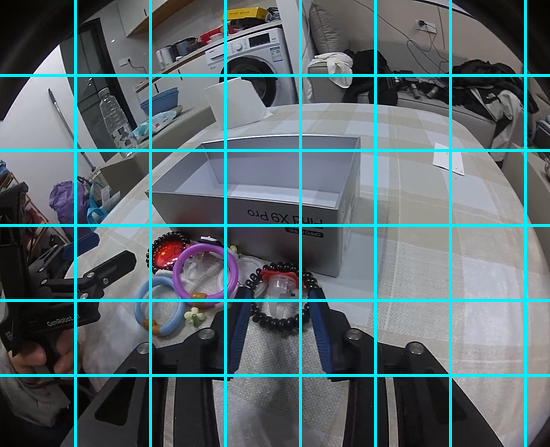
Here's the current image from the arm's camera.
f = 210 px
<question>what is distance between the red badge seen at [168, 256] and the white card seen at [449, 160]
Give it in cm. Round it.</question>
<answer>It comes to 38 cm.</answer>
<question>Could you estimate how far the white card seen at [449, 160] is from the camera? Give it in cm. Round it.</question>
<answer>Close to 22 cm.</answer>
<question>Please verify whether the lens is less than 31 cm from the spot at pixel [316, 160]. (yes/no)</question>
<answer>Yes</answer>
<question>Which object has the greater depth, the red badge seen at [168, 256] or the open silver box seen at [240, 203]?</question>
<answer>The red badge, by depth.</answer>
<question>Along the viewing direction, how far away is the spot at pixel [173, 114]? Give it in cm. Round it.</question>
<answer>56 cm.</answer>
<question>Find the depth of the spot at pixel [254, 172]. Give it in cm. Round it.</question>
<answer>Looks like 23 cm.</answer>
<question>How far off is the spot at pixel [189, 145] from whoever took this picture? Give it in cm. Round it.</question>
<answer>Maybe 44 cm.</answer>
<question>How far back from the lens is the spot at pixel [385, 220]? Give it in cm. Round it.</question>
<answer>Close to 17 cm.</answer>
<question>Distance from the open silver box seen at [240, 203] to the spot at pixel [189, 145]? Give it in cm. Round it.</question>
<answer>It comes to 42 cm.</answer>
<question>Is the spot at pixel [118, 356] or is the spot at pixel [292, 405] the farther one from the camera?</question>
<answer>The spot at pixel [118, 356] is further away.</answer>
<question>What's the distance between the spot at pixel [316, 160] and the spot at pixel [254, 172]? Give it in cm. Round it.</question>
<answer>I'd say 8 cm.</answer>
